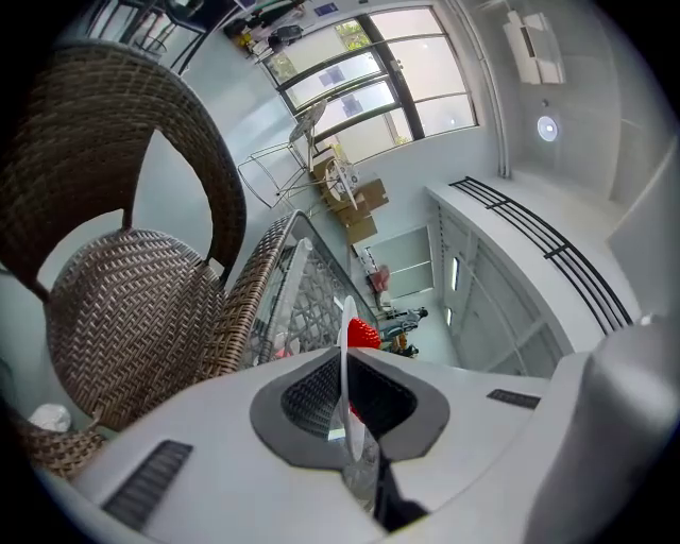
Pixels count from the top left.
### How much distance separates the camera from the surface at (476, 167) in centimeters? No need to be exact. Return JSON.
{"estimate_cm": 280}

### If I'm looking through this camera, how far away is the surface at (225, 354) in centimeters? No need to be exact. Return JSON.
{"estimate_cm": 11}

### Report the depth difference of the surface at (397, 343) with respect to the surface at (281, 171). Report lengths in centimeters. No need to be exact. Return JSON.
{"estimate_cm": 321}

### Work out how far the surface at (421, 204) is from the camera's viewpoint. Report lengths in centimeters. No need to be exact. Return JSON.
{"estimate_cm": 362}

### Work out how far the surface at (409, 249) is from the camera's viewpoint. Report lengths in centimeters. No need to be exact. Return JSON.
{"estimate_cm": 451}

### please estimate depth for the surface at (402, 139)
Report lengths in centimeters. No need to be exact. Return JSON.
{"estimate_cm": 286}

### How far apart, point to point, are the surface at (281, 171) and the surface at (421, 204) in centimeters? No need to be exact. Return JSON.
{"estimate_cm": 342}

